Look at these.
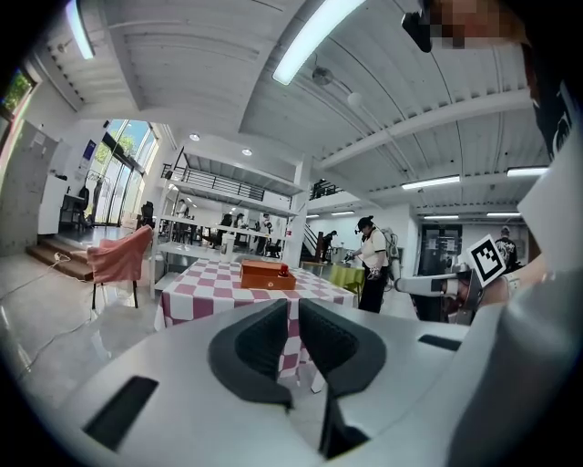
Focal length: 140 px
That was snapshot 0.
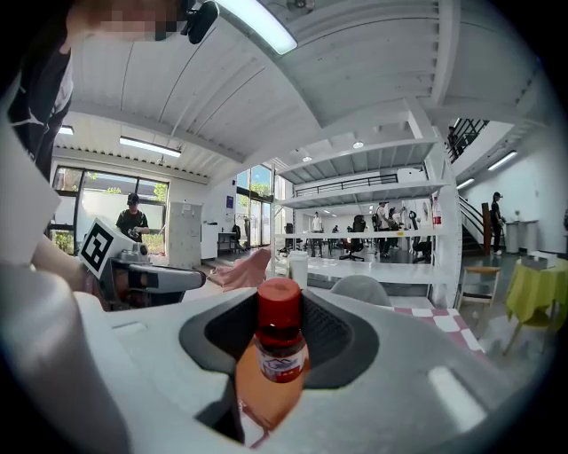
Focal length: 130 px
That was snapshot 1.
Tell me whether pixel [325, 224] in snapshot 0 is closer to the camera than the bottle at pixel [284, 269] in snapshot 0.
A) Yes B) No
B) No

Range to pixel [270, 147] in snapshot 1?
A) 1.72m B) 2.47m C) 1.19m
B) 2.47m

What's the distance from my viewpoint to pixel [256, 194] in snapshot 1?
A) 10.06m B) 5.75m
B) 5.75m

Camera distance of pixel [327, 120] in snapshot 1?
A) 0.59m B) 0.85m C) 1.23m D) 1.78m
D) 1.78m

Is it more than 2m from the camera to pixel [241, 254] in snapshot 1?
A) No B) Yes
B) Yes

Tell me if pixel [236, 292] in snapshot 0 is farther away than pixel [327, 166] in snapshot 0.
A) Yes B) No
B) No

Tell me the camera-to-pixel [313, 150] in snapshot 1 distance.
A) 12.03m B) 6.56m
B) 6.56m

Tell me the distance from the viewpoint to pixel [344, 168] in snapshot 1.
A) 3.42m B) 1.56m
B) 1.56m

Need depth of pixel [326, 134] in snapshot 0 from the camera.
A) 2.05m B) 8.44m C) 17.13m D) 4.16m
A) 2.05m

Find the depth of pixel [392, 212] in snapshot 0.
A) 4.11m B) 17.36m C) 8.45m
A) 4.11m

